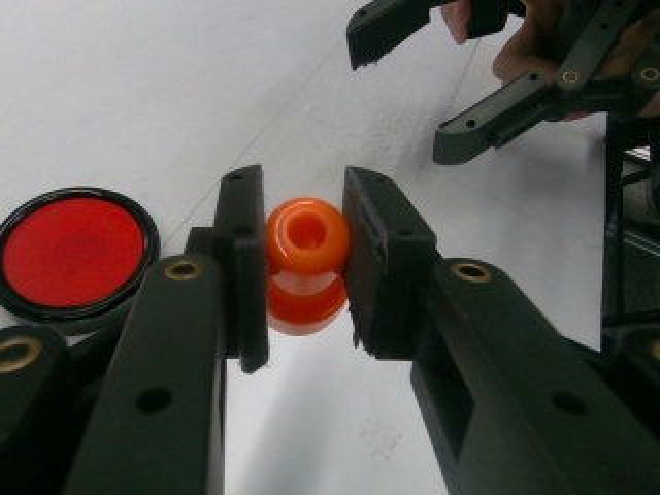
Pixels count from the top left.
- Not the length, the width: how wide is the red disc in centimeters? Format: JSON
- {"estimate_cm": 5.3}
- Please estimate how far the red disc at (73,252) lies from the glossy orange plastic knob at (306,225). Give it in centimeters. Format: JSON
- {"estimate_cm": 12.0}
